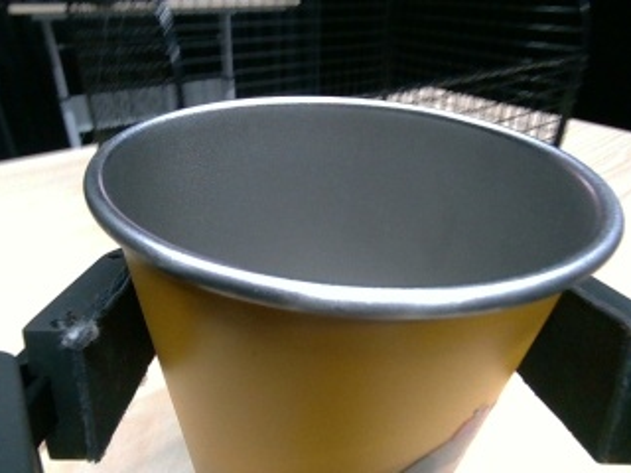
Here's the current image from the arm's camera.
camera depth of the surface at x=413, y=320: 1.7 inches
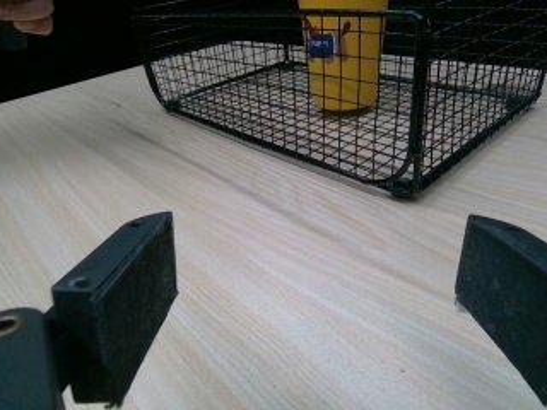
camera depth of the surface at x=356, y=175: 9.6 inches
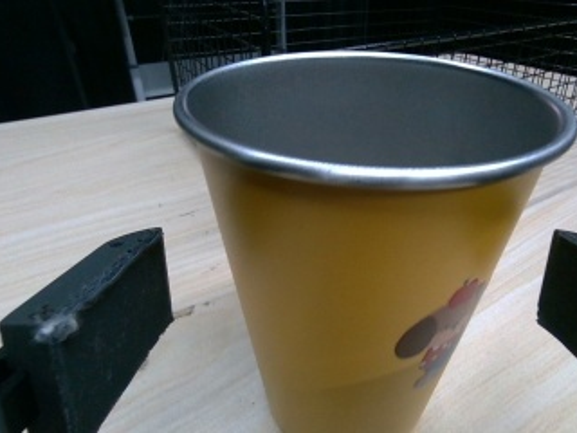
camera depth of the surface at x=318, y=98: 4.8 inches
